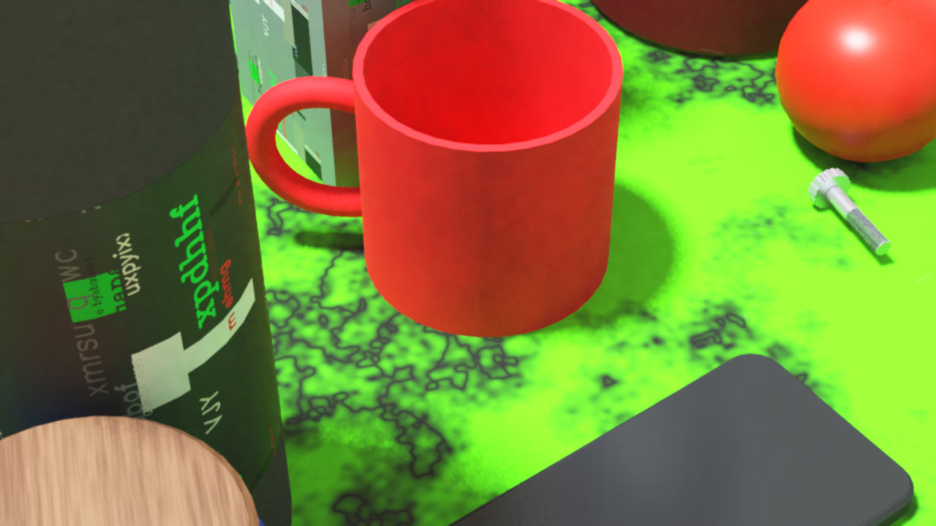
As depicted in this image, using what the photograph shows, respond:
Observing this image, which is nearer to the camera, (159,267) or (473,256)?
(159,267)

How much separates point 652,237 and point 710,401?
0.082 meters

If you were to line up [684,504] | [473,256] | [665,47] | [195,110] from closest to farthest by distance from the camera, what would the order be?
[195,110] → [684,504] → [473,256] → [665,47]

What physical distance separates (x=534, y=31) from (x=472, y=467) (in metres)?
0.145

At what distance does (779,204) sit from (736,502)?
0.457 feet

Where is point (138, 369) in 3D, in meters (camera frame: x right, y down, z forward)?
(-0.074, 0.024, 0.363)

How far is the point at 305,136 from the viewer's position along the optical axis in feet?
1.858

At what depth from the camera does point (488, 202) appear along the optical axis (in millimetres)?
477

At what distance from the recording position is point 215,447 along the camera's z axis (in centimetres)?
39.6

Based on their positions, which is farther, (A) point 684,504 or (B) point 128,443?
(A) point 684,504

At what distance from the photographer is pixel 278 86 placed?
0.504 metres

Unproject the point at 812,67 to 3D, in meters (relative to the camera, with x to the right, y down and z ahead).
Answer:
(0.116, -0.066, 0.546)

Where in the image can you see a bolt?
(836,196)

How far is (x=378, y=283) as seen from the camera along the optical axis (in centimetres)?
52.8

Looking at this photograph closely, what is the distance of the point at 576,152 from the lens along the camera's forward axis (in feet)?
1.559

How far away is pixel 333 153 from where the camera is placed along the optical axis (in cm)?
55.0

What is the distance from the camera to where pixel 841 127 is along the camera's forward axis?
54.8 centimetres

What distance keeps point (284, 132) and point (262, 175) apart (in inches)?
2.42
